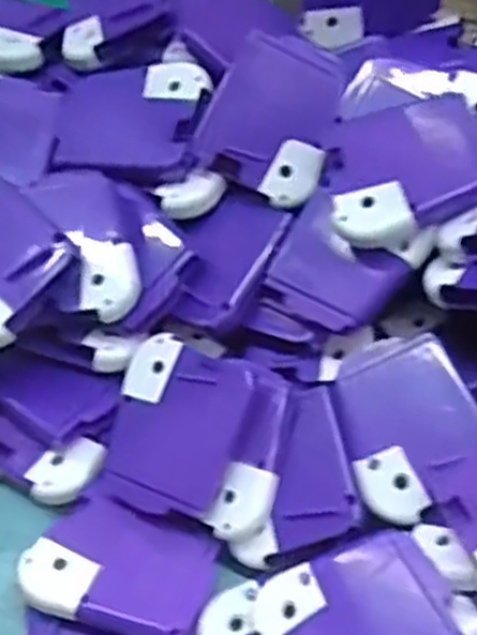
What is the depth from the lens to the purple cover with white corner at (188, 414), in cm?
31.1
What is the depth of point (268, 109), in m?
0.331
